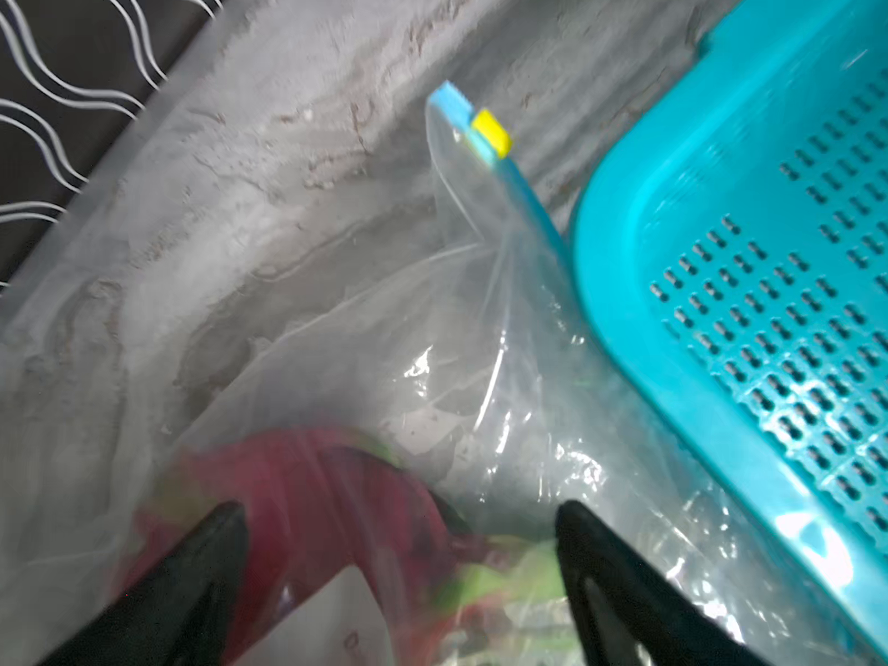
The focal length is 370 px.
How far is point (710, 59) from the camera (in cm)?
8.3
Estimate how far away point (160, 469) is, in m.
0.195
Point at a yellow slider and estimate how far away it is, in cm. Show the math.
Position in the image: (490, 131)
Endpoints: (476, 114), (509, 150)
Apparent span = √((509 − 476)² + (150 − 114)²) = 49 px
Real span ≈ 1.4 cm
Distance = focal length × real span ÷ apparent span = 370 × 1.4 ÷ 49 = 10.6 cm
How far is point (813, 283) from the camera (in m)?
0.170
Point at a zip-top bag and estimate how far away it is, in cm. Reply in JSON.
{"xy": [455, 357], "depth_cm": 18.6}
